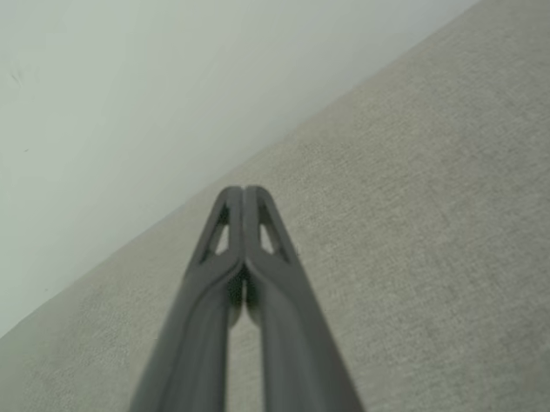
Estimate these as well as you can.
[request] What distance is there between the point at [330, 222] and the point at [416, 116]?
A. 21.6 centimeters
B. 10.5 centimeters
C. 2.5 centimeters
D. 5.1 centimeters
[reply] B
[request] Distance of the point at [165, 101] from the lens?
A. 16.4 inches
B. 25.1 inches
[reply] B
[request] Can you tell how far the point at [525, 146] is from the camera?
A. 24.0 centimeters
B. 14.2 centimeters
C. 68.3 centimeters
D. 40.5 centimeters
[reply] A
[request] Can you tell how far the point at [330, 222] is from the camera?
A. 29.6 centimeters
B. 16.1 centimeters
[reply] A
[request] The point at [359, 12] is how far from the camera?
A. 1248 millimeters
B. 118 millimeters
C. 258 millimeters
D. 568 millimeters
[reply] D
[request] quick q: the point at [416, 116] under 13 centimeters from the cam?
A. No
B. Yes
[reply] A
